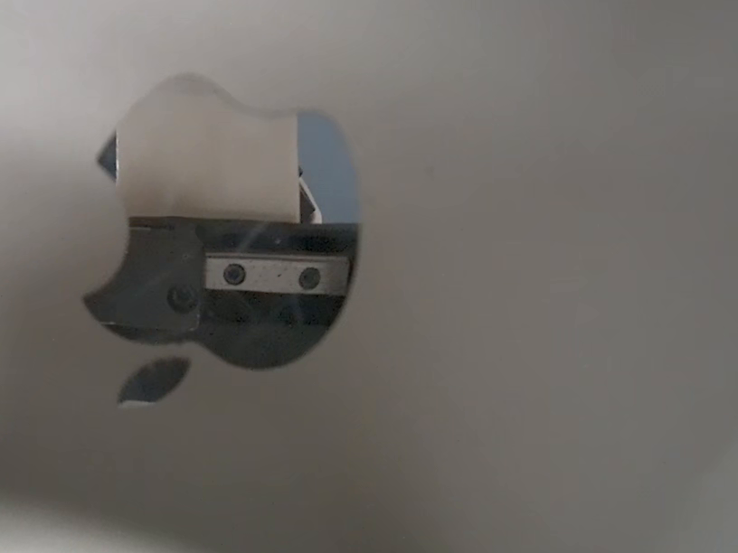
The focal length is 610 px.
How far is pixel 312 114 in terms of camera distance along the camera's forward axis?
70mm

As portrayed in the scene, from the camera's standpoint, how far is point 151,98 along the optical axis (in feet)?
0.211

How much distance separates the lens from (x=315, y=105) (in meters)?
0.070

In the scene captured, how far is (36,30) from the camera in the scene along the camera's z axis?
0.059 m

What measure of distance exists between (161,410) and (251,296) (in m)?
0.021

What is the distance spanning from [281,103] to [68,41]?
2.4cm

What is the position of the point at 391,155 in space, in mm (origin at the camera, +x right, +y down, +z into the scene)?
(1, -12, 74)

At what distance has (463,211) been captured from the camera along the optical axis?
0.078 meters

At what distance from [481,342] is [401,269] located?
0.015 meters

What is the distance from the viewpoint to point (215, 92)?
0.066 meters

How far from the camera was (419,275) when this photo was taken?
8.1 cm

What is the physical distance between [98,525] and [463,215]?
67mm

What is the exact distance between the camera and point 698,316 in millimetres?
89

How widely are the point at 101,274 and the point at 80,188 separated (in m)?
0.011

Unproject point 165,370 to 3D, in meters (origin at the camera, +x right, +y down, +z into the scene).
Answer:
(-0.028, 0.012, 0.080)

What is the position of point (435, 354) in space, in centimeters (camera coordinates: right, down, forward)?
(0.8, 1.0, 8.7)

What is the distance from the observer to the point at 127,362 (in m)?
0.077

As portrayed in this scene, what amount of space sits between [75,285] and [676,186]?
6.9cm
